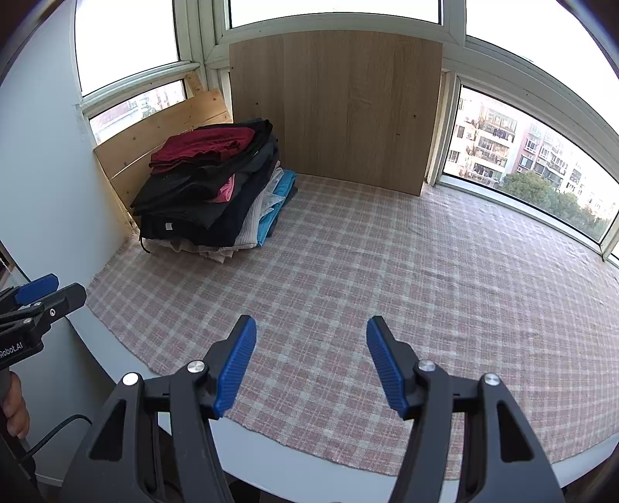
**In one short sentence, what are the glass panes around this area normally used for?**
They are normally used to let in daylight while keeping out the weather.

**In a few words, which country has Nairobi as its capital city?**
Kenya

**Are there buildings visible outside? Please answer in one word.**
Yes

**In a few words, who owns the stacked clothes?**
The photo cannot tell.

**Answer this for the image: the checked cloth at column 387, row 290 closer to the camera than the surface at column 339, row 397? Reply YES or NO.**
NO

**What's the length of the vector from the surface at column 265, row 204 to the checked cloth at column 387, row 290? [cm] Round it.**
about 28 cm

